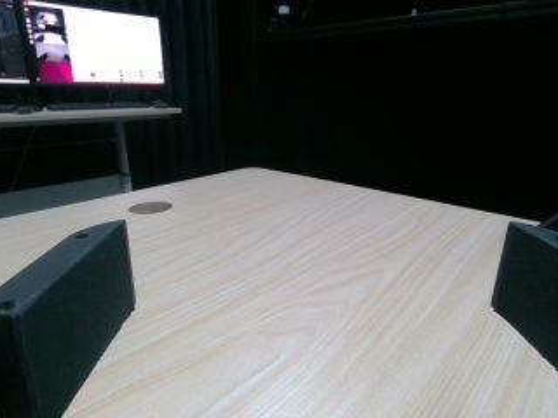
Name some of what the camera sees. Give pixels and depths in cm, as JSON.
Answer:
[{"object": "lit monitors", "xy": [35, 44], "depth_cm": 164.2}]

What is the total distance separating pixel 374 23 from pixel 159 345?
1.298 meters

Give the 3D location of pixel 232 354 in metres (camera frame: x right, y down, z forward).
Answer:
(-0.025, 0.079, 0.205)

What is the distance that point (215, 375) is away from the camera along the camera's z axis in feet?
0.623

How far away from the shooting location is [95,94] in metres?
2.012

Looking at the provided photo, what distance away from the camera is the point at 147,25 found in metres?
1.944

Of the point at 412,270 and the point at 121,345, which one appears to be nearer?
the point at 121,345

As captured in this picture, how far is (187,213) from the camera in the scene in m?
0.426

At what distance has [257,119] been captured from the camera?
1637 mm

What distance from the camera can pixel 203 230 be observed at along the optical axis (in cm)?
37.5

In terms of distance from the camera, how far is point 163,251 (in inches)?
13.00

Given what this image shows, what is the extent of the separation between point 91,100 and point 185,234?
194.7cm

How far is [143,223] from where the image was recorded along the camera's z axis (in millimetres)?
397

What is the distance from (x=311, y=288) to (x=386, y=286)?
0.180 feet

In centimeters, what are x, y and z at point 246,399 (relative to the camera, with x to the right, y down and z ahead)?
(-1.5, 8.9, 17.5)

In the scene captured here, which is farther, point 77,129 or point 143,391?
point 77,129

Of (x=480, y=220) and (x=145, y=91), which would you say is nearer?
(x=480, y=220)

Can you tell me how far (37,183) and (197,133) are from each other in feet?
3.476
